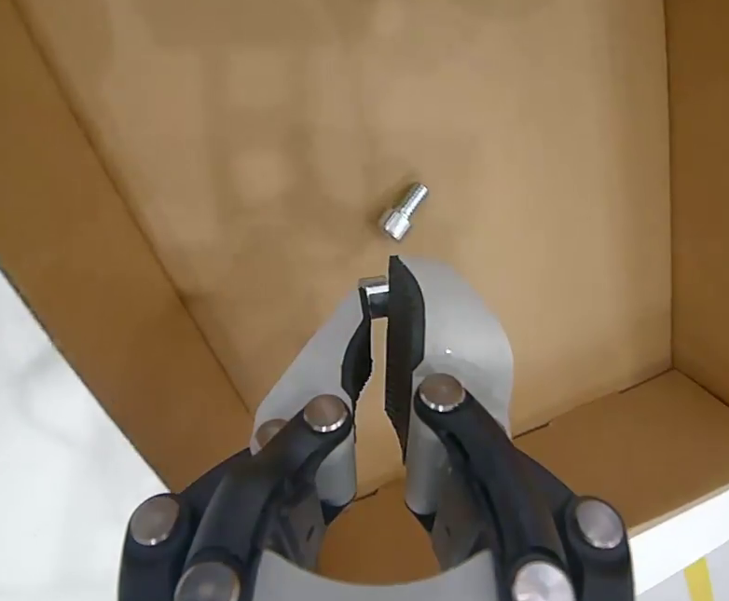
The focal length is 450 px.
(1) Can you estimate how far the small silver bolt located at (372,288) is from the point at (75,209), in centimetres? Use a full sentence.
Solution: The straight-line distance between the point at (75,209) and the small silver bolt located at (372,288) is 8.4cm.
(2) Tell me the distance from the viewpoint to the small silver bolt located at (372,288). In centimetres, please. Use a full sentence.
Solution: The range from the camera to the small silver bolt located at (372,288) is 12.2cm.
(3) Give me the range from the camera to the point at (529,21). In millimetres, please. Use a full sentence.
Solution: The range from the camera to the point at (529,21) is 138mm.
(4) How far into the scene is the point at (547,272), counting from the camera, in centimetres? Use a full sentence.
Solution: The point at (547,272) sits 18.5cm from the camera.
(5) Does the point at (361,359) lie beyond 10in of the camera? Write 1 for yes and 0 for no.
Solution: 0
